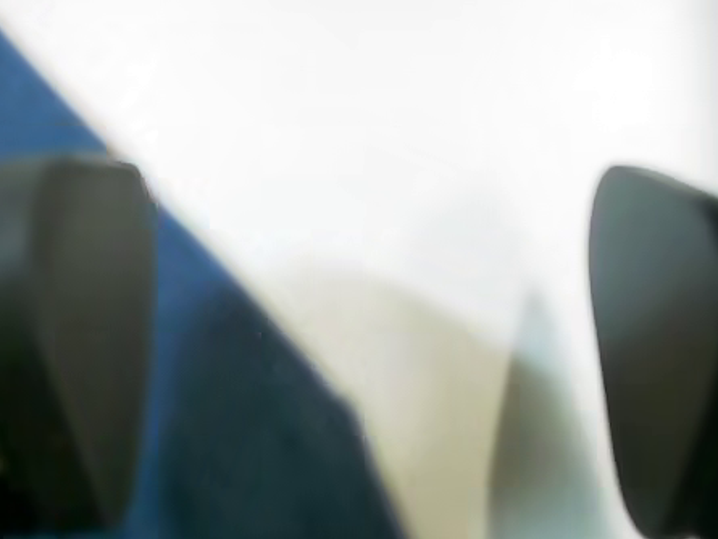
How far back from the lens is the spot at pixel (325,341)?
5.3 inches

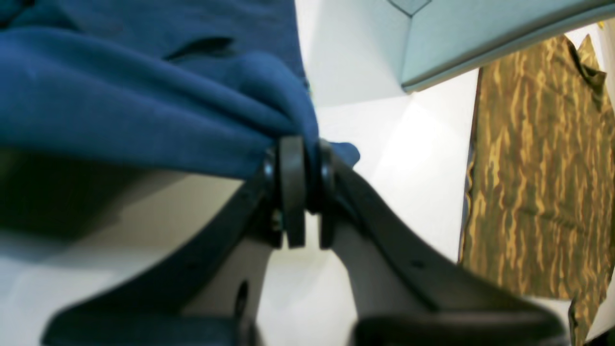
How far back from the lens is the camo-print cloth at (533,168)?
18.7 inches

